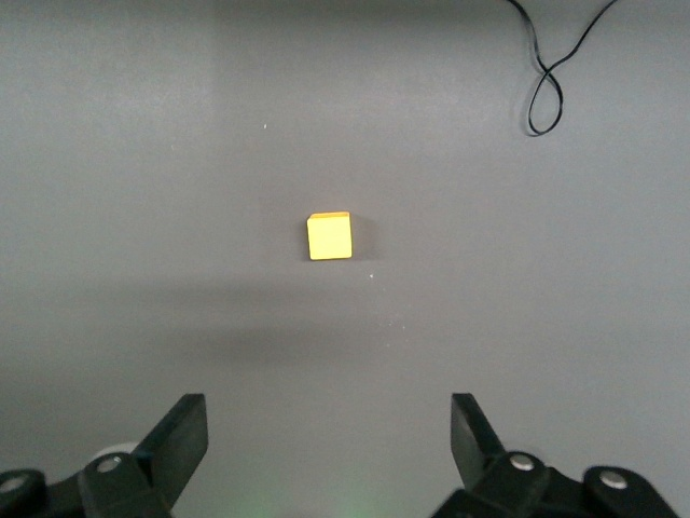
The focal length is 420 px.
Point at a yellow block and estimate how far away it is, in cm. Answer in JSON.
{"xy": [329, 231], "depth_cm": 49.7}
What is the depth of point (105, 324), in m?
0.58
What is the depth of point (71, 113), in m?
0.51
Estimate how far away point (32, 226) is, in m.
0.55
